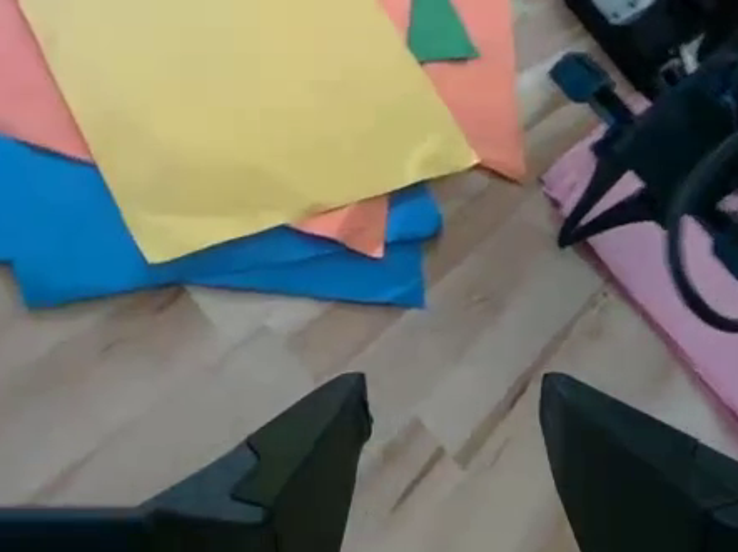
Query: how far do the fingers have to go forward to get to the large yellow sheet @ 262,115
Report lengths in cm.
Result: 23.4 centimetres
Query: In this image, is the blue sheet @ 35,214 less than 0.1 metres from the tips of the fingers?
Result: no
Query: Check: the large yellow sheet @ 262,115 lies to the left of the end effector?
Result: yes
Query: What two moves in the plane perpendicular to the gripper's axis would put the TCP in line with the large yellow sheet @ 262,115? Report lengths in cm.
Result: 8.9 centimetres to the left, 5.2 centimetres up
